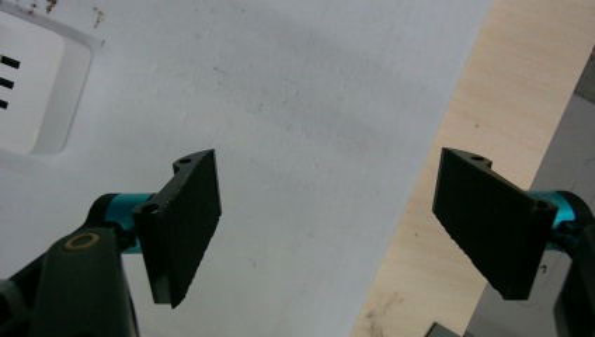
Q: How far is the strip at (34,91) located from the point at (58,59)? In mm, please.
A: 27
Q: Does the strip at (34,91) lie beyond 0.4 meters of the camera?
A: No
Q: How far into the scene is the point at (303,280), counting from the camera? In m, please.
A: 0.258
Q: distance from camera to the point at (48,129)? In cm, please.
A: 21.1
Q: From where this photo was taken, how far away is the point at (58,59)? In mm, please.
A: 199
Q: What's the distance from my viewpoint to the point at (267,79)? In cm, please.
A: 23.9
